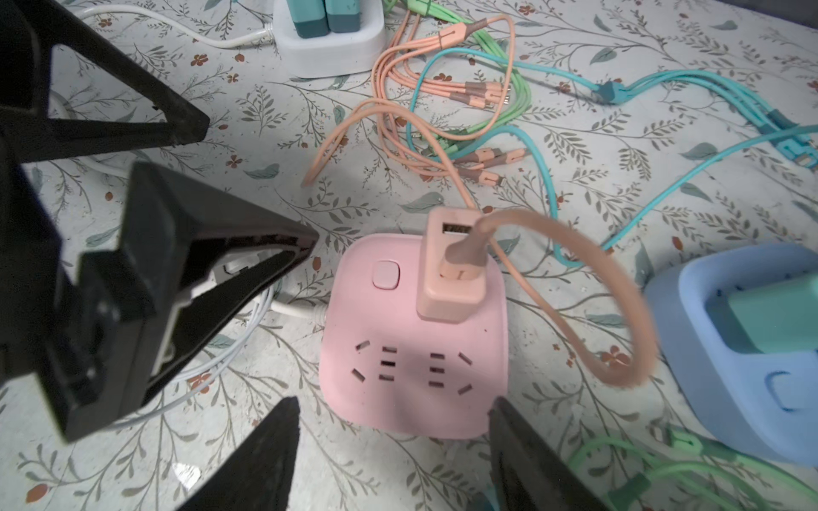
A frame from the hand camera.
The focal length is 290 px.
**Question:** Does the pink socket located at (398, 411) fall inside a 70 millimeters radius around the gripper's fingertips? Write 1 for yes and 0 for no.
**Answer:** 1

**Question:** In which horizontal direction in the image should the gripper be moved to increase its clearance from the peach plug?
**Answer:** Left

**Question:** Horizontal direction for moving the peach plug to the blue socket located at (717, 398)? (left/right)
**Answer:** Right

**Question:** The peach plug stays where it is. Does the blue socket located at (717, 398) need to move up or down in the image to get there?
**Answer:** Up

